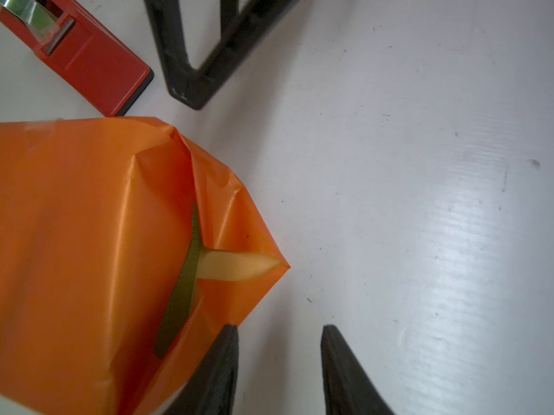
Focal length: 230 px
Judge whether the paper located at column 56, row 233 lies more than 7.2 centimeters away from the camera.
Yep.
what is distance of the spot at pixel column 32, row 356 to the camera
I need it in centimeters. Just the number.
11
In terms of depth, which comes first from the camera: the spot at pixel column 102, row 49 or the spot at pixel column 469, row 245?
spot at pixel column 469, row 245
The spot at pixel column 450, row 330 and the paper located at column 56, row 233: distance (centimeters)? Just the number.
22
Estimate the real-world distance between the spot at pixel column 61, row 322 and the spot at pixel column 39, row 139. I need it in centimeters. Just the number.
10
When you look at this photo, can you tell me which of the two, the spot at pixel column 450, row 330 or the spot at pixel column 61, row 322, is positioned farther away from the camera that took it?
spot at pixel column 450, row 330
